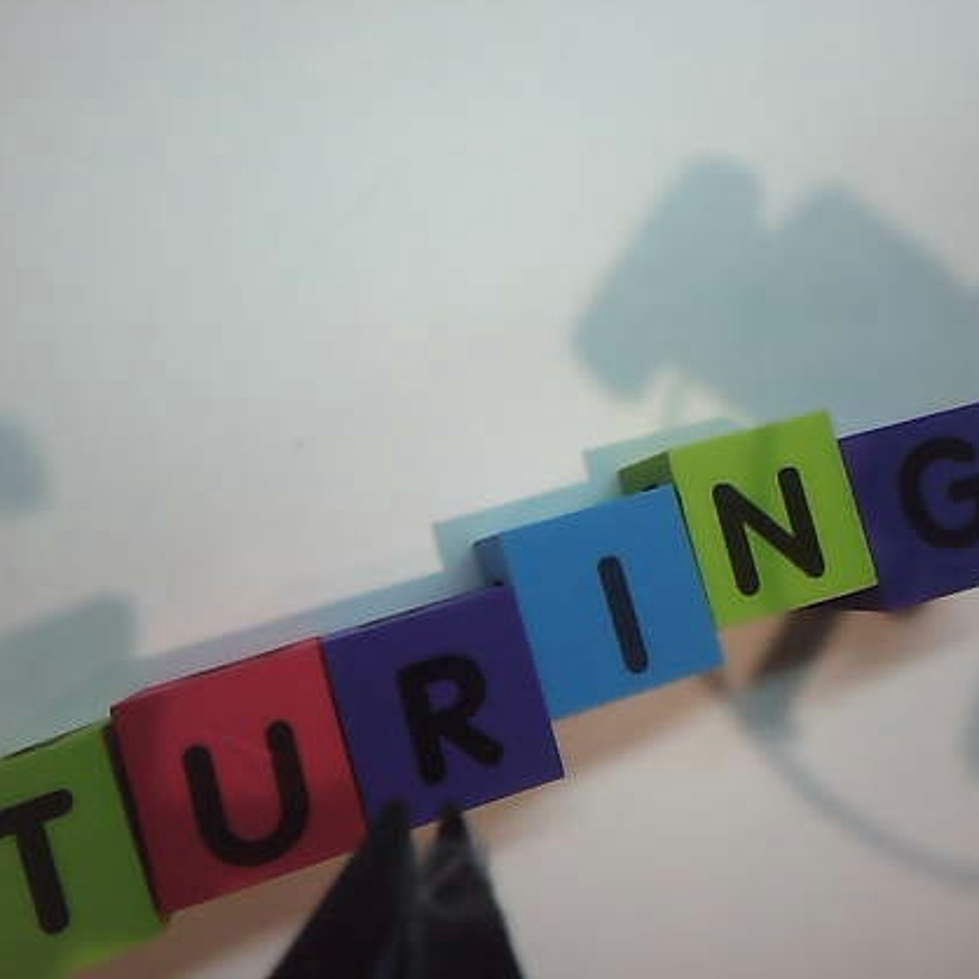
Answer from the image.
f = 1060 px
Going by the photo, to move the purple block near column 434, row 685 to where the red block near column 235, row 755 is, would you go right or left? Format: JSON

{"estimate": "left"}

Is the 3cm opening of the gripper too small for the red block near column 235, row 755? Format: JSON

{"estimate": true}

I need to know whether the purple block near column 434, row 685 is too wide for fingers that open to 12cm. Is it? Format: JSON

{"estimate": false}

